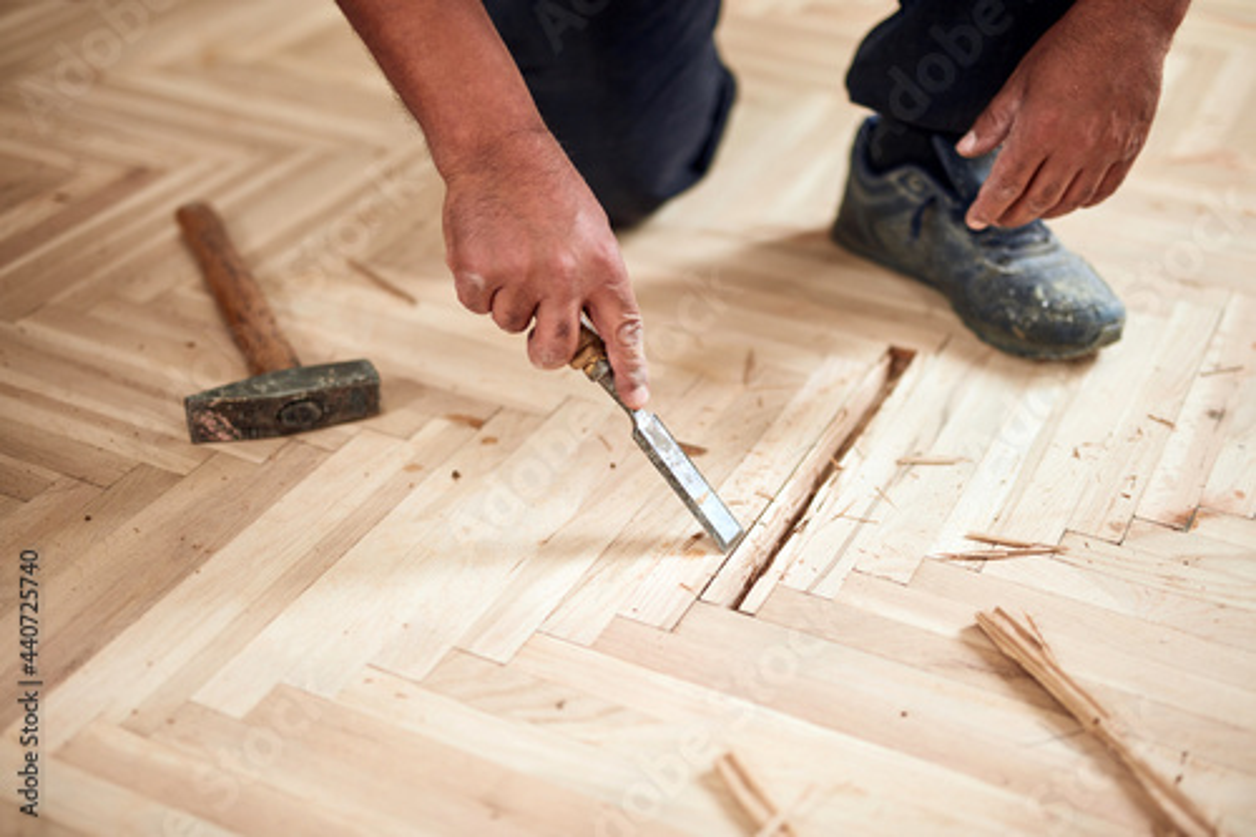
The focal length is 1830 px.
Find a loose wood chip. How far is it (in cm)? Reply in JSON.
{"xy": [1001, 554], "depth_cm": 104.5}
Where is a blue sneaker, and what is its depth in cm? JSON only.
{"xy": [975, 262], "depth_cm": 123.7}
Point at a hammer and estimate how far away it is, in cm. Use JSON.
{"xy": [265, 355], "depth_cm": 119.2}
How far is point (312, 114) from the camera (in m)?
1.582
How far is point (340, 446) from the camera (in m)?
1.137
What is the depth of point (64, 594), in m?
1.022
